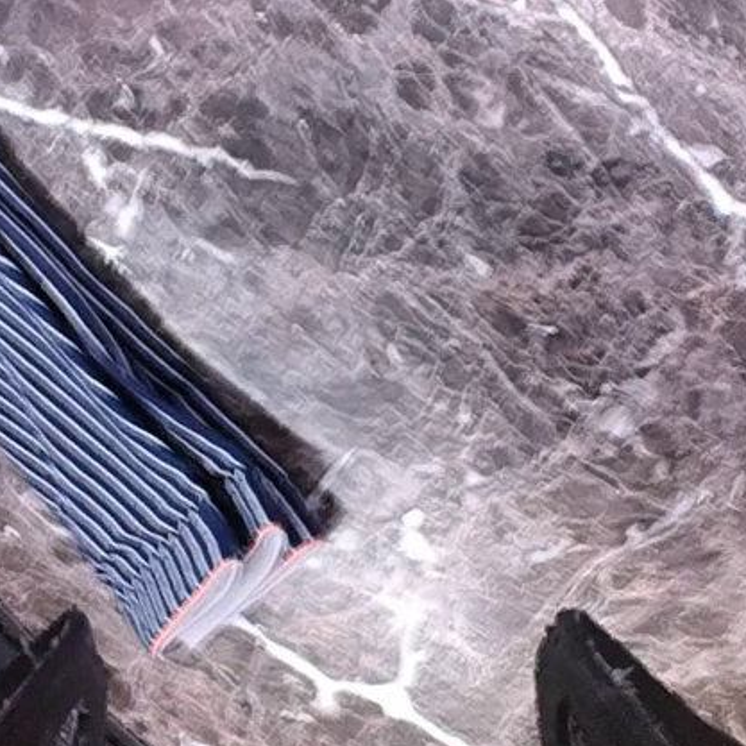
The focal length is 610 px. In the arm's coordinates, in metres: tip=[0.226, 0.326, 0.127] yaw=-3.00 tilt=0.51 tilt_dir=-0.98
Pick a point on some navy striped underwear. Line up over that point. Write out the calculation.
Navy striped underwear: at (181, 512)
Where the gripper would land: (400, 520)
Gap right in the picture ≈ -0.070 m
Gap up in the picture ≈ 0.005 m
Picture right, in the arm's axes = (cos(yaw), sin(yaw)) = (cos(-3.00), sin(-3.00)) = (-0.990, -0.141)
Picture up, in the arm's axes = (-sin(yaw), cos(yaw)) = (0.141, -0.990)
Move = gap right × picture right + gap up × picture up = -0.070 × (-0.990, -0.141) + 0.005 × (0.141, -0.990) = (0.070, 0.005) m
Target = tip + move = (0.226, 0.326) + (0.070, 0.005) = (0.296, 0.331) m
Distance to move = √(0.070² + 0.005²) = 0.070 m
Lined up before the move (within 0.02 m)? 0.070 ≥ 0.02, so no
